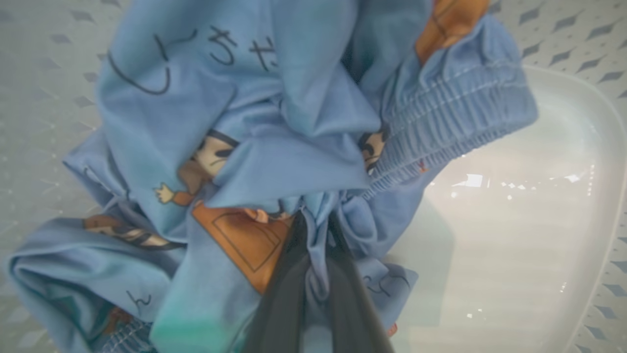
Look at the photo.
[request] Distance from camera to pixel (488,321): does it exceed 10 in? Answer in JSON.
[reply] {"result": false}
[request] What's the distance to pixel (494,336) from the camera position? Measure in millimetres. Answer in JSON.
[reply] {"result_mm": 169}
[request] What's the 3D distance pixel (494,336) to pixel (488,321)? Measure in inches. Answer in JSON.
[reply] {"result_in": 0.7}
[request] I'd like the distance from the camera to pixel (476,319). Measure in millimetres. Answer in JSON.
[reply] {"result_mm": 162}
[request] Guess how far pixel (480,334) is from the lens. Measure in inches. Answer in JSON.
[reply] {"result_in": 6.6}
